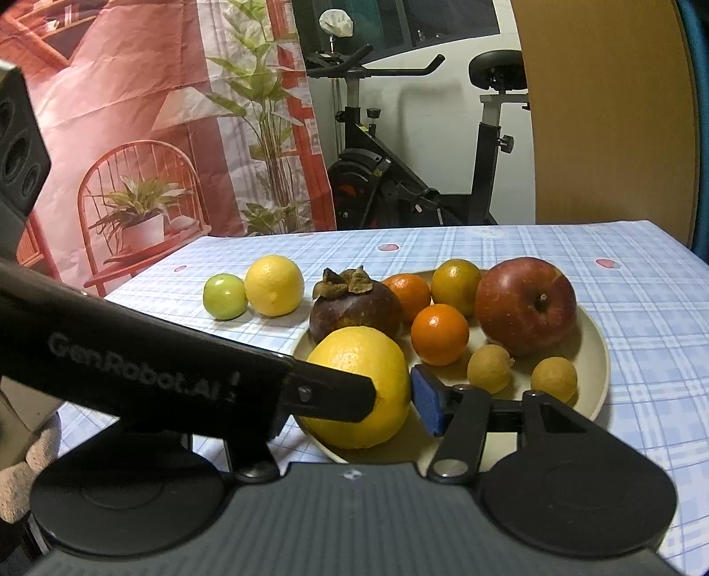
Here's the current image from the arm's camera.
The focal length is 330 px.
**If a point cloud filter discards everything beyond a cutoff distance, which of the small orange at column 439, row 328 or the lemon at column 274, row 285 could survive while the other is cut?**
the small orange

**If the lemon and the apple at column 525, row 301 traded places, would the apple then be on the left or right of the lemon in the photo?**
left

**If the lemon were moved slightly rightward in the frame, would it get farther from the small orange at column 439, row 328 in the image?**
no

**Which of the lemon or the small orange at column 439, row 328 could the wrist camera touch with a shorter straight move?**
the small orange

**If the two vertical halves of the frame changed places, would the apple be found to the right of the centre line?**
no

